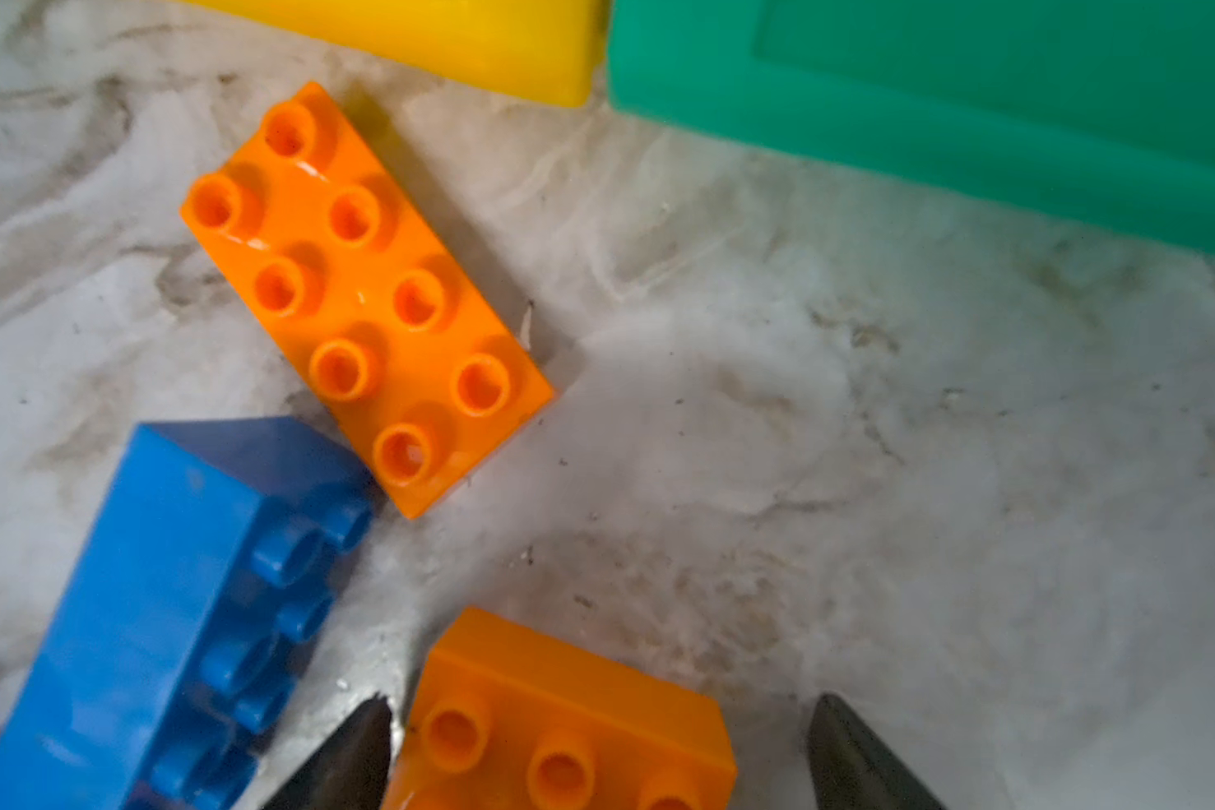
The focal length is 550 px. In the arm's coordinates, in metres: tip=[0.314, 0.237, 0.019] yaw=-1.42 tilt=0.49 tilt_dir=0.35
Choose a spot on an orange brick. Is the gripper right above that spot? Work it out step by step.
Orange brick: at (558, 779)
Going straight down, the gripper lands at: (604, 729)
Offset right in the picture ~ -0.005 m
Offset up in the picture ~ 0.002 m
Picture right, in the arm's axes = (cos(yaw), sin(yaw)) = (cos(-1.42), sin(-1.42)) = (0.150, -0.989)
Picture up, in the arm's axes = (-sin(yaw), cos(yaw)) = (0.989, 0.150)
Move = offset right * picture right + offset up * picture up = -0.005 * (0.150, -0.989) + 0.002 * (0.989, 0.150) = (0.001, 0.005) m
New position = tip + move = (0.314, 0.237) + (0.001, 0.005) = (0.315, 0.242) m
Length of the move = sqrt(0.001**2 + 0.005**2) = 0.005 m
Lined up (within 0.02 m)? 0.005 < 0.02, so yes
